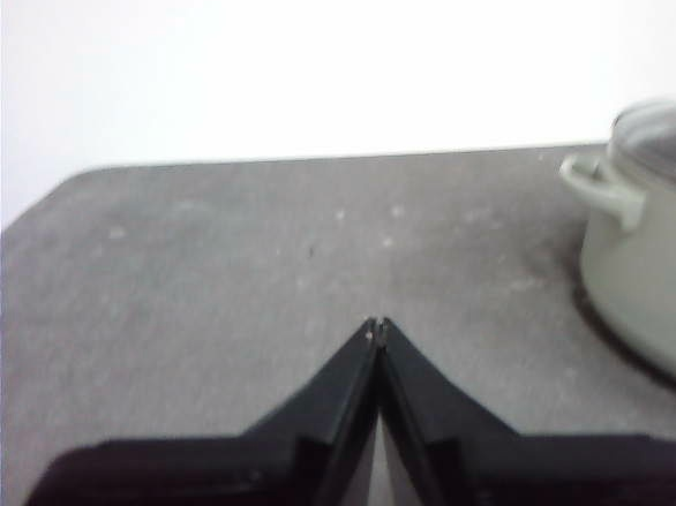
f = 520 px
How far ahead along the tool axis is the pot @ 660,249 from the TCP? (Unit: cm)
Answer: Roughly 17.6 centimeters ahead of the tips.
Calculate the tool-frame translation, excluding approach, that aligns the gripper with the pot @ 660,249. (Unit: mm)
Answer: It's 169 millimeters right and 49 millimeters down in the gripper's frame.
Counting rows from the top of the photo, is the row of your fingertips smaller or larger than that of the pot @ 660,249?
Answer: The row number is larger for the fingertips.
